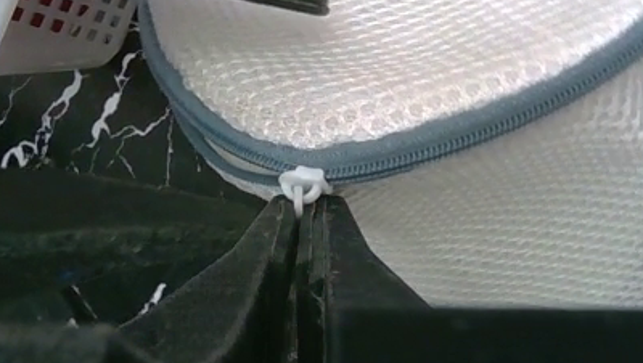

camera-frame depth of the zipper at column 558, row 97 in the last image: 13.0 centimeters
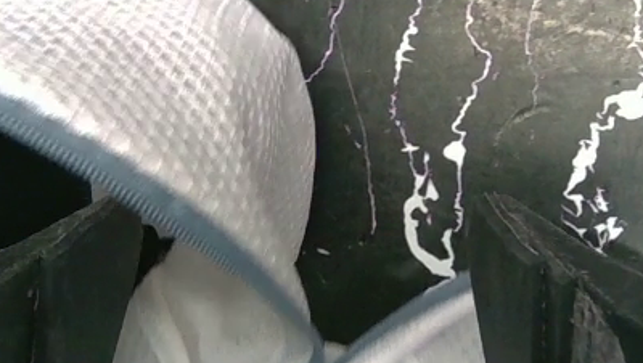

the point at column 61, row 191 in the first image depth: 15.6 centimeters
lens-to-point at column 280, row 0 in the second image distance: 24.1 centimeters
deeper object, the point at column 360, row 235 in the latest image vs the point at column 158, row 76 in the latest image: The point at column 360, row 235 in the latest image
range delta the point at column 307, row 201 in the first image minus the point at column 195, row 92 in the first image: -2.5 centimeters
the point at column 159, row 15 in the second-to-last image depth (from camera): 17.3 centimeters
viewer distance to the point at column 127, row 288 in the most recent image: 14.3 centimeters
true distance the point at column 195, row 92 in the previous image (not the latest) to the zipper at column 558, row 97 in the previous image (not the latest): 8.0 centimeters
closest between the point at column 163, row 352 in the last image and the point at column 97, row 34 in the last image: The point at column 97, row 34 in the last image
